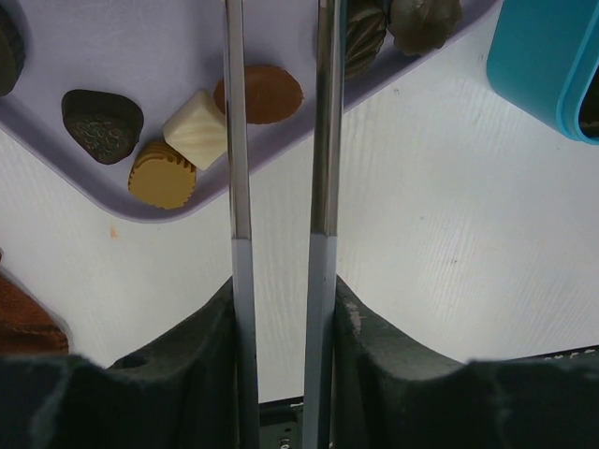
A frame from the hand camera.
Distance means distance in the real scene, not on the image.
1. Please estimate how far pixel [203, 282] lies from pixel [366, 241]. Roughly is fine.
around 106 millimetres
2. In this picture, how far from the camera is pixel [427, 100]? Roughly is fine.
around 207 millimetres
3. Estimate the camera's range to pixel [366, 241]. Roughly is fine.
around 258 millimetres
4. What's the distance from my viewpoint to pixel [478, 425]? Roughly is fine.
around 32 millimetres
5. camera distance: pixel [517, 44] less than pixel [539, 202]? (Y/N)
Y
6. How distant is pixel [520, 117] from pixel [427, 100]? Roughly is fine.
around 59 millimetres
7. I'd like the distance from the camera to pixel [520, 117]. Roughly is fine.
around 223 millimetres
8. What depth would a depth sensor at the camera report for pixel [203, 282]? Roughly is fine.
around 253 millimetres
